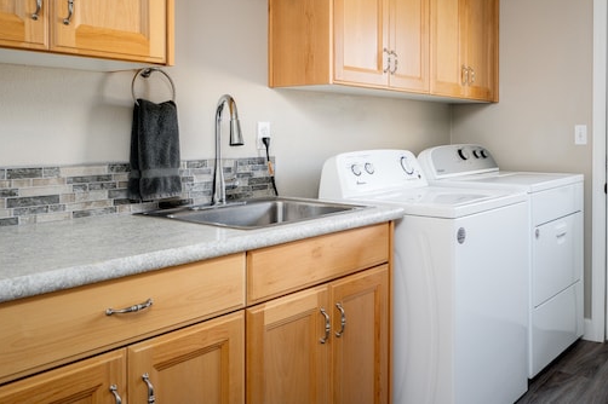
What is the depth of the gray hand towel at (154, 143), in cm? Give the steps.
Opposite edges: (152, 101), (151, 201)
True span ≈ 32.7 cm
Apparent span = √((152 − 151)² + (201 − 101)²) = 100 px
Focal length ≈ 580 px
Distance = focal length × true span / apparent span = 580 × 32.7 / 100 = 189.7 cm
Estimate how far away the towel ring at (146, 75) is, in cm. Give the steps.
Opposite edges: (130, 86), (175, 86)
True span ≈ 15.2 cm
Apparent span = 175 − 130 = 45 px
Distance = focal length × true span / apparent span = 580 × 15.2 / 45 = 195.9 cm
